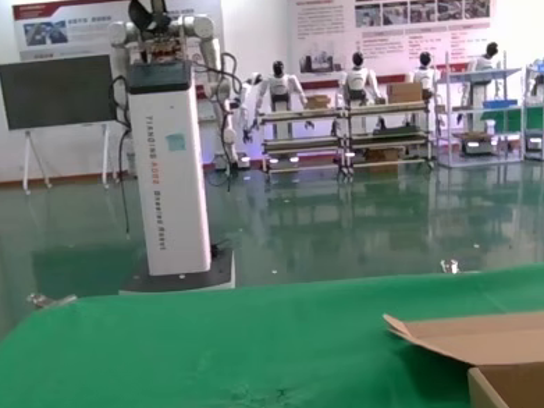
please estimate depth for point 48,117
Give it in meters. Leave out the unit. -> 6.54
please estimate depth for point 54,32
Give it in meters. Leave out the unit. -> 6.61
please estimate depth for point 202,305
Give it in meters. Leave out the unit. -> 0.83
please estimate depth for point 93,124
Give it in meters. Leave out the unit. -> 6.66
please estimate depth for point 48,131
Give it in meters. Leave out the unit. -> 6.71
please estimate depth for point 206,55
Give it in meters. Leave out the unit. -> 2.68
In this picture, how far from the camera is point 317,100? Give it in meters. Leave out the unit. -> 6.24
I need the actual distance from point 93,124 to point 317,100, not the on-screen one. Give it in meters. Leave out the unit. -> 2.73
